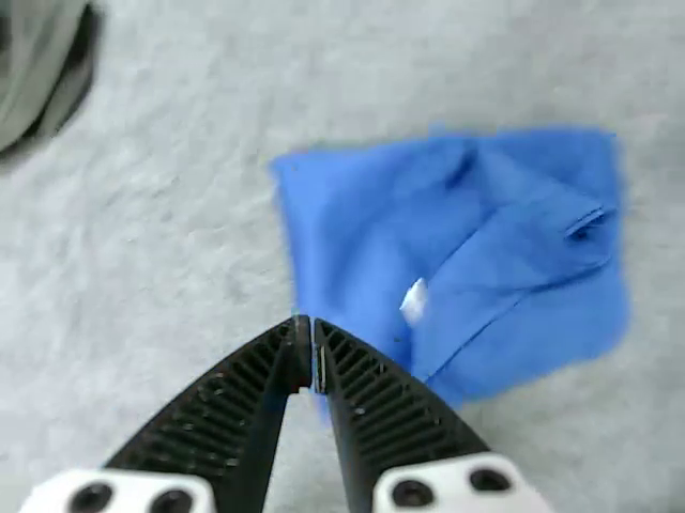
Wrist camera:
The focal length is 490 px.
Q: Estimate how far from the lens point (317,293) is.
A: 26.5 centimetres
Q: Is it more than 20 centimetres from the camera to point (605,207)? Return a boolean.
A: true
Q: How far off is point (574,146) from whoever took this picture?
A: 27.4 centimetres
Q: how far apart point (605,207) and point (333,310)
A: 16.3 centimetres
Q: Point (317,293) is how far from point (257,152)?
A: 8.6 centimetres
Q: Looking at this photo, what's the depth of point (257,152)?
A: 27.2 centimetres
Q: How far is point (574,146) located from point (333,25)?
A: 15.0 centimetres
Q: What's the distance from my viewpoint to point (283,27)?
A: 26.8 centimetres
